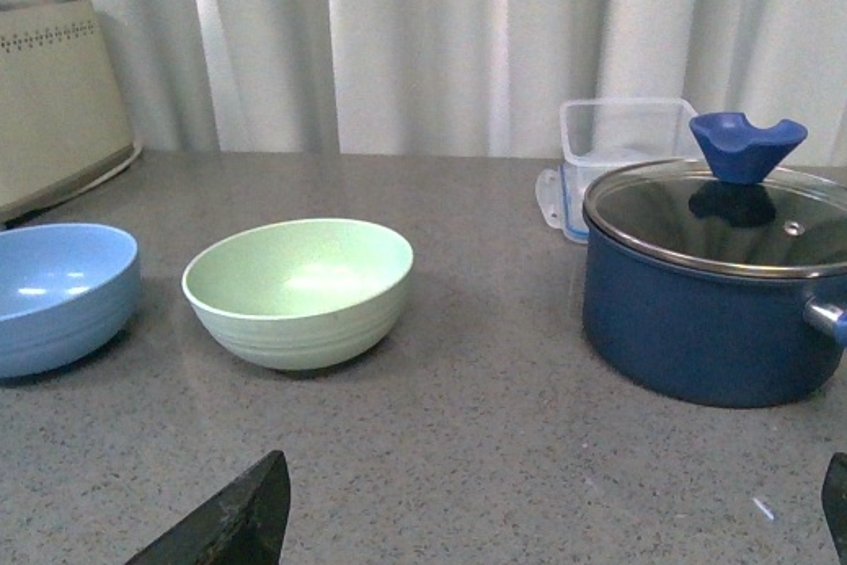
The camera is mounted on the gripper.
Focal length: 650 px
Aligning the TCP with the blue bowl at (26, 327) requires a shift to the left.
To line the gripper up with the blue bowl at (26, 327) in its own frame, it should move 25.6 cm left and 10.4 cm down.
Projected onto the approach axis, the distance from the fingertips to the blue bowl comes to 21.9 cm.
